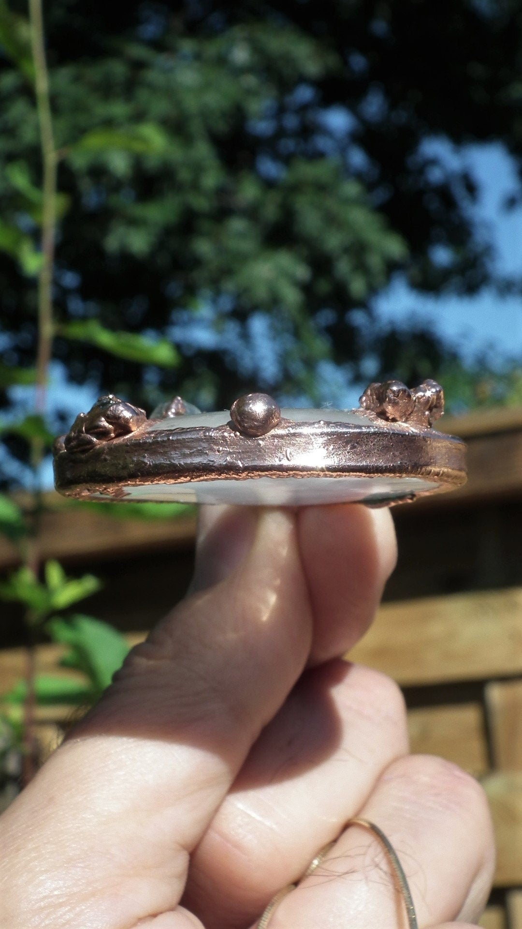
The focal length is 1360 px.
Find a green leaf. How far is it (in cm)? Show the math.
Location: (123, 343)
Edge pixels: (58, 326), (180, 360)
Size in pixels = sqrt((180 - 58)^2 + (360 - 326)^2) = 127 px
True size: about 5.0 cm
Distance = focal length * true size / size in pixels = 1360 * 5.0 / 127 = 53.5 cm
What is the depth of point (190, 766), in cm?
36.1
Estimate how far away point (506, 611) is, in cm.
60.9
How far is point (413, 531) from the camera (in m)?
0.643
